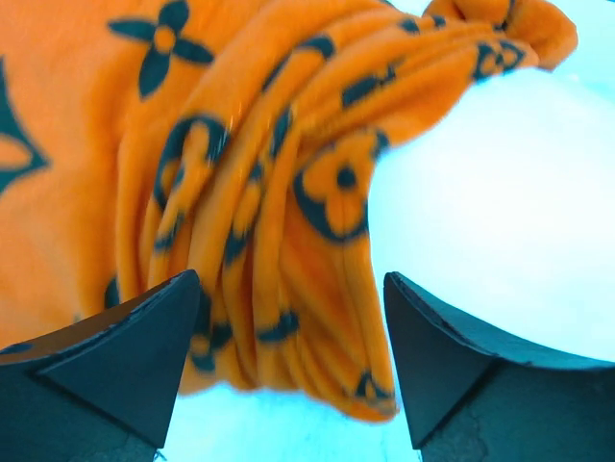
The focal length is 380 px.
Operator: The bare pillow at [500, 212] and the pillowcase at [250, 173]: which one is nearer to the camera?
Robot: The pillowcase.
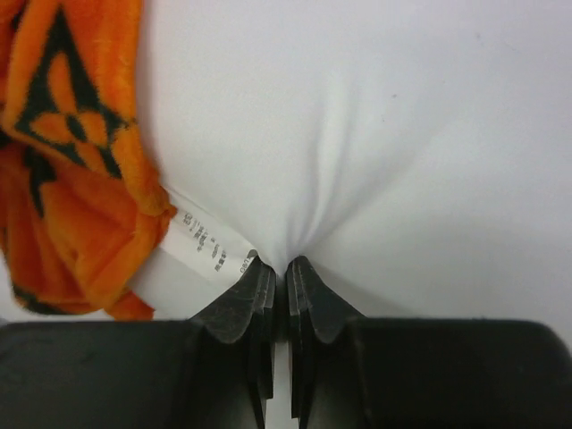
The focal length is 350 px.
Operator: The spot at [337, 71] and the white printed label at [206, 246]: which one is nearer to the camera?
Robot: The spot at [337, 71].
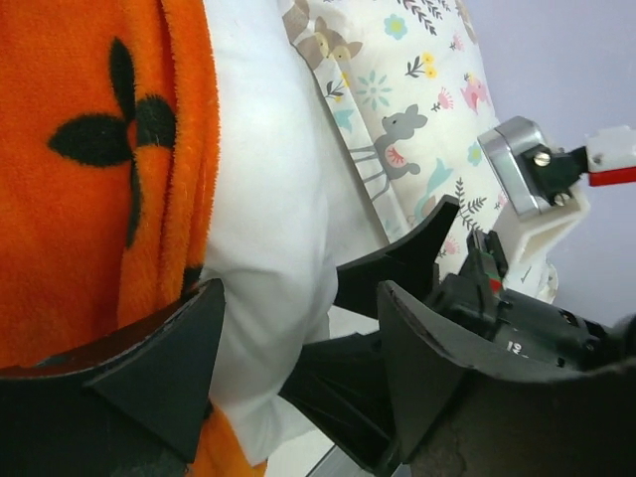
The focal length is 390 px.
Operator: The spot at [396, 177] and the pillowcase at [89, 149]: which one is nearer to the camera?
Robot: The pillowcase at [89, 149].
